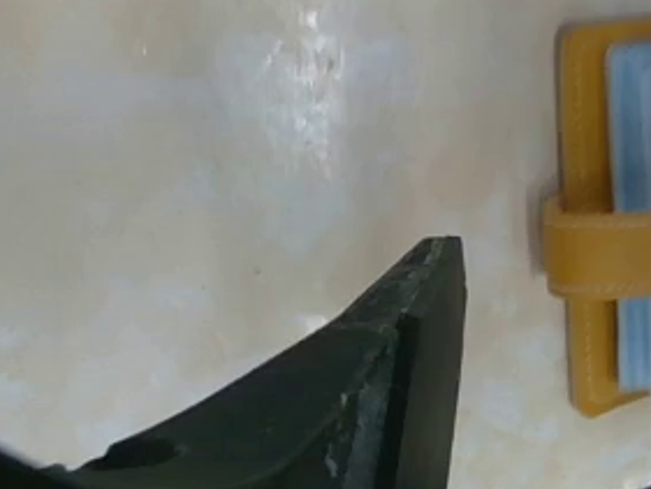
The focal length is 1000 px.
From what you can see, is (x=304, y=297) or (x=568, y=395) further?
(x=568, y=395)

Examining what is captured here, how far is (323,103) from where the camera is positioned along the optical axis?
0.217 metres

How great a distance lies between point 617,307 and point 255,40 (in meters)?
0.118

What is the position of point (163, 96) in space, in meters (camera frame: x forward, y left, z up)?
(0.203, 0.030, 0.029)

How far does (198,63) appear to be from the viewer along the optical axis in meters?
0.204

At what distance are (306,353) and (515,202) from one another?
14.8cm

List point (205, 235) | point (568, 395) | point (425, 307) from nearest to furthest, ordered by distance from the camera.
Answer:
1. point (425, 307)
2. point (205, 235)
3. point (568, 395)

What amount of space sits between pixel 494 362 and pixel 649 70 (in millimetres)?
83

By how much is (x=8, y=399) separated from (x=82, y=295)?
0.89 inches

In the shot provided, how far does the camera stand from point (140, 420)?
8.60 inches

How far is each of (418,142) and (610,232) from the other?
51mm

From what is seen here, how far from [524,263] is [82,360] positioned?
4.04 inches

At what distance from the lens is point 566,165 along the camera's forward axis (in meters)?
0.244

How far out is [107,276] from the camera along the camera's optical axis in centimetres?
20.8

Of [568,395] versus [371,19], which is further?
[568,395]

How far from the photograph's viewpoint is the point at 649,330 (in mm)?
263

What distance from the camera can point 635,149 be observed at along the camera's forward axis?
0.243 meters

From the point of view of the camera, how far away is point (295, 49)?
0.211 m

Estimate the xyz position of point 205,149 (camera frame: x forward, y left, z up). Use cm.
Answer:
(20.9, 2.3, 1.9)

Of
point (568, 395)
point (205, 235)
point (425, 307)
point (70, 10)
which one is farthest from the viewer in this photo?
point (568, 395)

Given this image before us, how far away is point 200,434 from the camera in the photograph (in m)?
0.084

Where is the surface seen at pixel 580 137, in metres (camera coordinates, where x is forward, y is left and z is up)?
(0.241, -0.063, 0.026)

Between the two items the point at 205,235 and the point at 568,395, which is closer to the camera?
the point at 205,235
